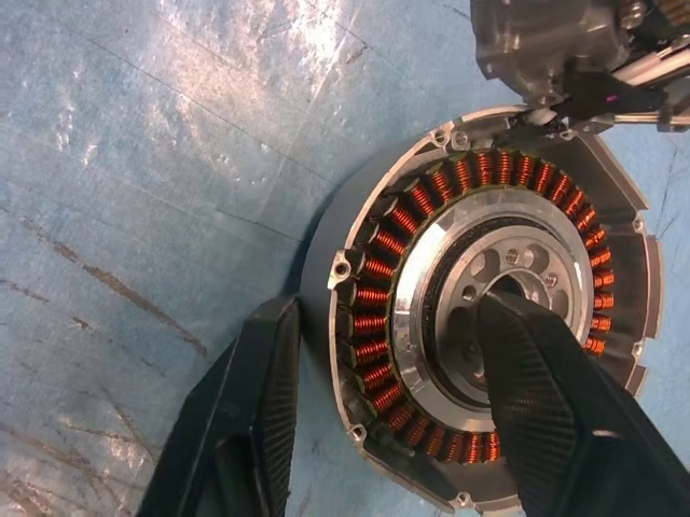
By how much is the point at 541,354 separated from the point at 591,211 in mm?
60

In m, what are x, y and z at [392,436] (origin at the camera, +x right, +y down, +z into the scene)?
(0.012, 0.040, 0.099)

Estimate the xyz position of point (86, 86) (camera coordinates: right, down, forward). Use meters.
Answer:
(-0.053, -0.036, 0.087)

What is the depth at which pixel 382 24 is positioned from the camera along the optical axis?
0.375 ft

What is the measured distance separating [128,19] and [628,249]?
0.448ft

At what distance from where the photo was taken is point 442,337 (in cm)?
9.8

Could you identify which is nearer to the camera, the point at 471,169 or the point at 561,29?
the point at 561,29

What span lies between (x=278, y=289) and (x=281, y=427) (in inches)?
1.55

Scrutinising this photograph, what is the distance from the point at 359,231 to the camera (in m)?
0.095

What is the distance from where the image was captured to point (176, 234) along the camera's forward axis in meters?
0.097

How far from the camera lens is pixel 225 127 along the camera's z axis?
100 millimetres

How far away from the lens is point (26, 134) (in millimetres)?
84

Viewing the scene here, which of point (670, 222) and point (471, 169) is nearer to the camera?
point (471, 169)

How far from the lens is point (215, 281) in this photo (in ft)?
0.334

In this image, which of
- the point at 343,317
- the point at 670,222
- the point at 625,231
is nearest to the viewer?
the point at 343,317

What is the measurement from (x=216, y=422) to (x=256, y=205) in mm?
56

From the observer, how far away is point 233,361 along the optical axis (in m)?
0.073

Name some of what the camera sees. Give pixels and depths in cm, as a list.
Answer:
- motor housing [430, 323]: 9.8 cm
